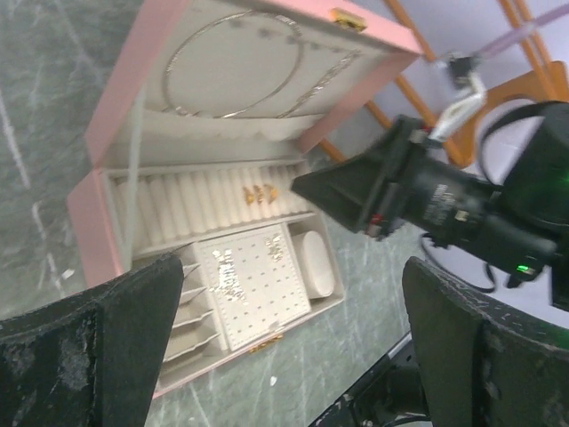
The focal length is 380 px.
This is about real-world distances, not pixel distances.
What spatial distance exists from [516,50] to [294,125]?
16.84 inches

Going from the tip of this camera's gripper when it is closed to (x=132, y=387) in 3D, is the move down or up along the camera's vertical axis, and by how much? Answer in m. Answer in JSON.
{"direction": "down", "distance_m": 0.030}

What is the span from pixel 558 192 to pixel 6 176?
0.400 meters

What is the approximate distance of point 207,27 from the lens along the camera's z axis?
227 mm

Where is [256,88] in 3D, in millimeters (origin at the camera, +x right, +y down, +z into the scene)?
(-22, -101, 312)

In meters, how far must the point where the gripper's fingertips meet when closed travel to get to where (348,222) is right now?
0.178

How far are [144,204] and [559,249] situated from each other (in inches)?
12.27

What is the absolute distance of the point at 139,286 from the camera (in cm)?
11.2

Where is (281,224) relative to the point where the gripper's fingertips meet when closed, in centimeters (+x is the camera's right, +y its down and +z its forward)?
(-0.5, -0.7, 25.4)

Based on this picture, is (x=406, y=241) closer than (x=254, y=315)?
No

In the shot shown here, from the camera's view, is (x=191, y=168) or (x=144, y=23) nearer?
(x=144, y=23)

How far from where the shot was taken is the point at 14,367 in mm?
66

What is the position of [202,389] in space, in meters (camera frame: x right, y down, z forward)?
(-0.081, 0.174, 0.382)

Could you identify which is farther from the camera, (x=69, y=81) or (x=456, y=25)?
(x=456, y=25)

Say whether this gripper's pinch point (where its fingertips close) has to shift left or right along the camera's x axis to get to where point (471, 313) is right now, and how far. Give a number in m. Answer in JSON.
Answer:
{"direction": "right", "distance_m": 0.041}

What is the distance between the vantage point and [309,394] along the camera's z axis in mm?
469

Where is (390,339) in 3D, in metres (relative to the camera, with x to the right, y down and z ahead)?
(0.171, 0.202, 0.604)

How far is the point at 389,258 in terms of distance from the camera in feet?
2.162

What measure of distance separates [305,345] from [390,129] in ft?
1.007

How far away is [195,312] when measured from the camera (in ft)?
1.075

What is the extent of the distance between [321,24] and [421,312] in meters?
0.204

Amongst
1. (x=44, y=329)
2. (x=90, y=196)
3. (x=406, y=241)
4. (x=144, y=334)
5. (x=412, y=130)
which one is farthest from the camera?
(x=406, y=241)

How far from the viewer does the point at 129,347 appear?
4.21 inches

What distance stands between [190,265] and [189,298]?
29 mm

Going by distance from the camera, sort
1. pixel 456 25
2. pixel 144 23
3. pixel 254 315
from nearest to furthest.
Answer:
pixel 144 23 → pixel 254 315 → pixel 456 25

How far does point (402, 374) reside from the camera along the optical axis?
549 millimetres

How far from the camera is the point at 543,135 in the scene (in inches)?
8.46
